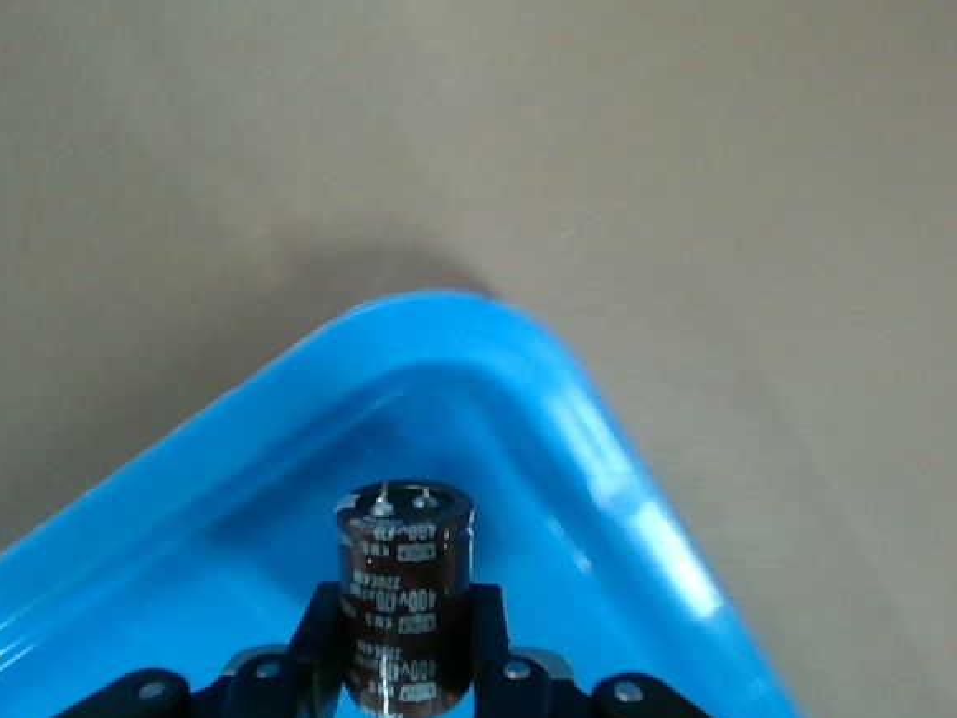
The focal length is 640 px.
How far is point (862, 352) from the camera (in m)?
0.16
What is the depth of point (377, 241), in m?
0.15
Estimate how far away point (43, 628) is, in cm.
15.8
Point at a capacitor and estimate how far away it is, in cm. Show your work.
Position in the image: (403, 529)
Endpoints: (340, 601), (469, 601)
Apparent size = 469 - 340 = 129 px
Real size ≈ 2.7 cm
Depth = focal length · real size / apparent size = 640 · 2.7 / 129 = 13.4 cm
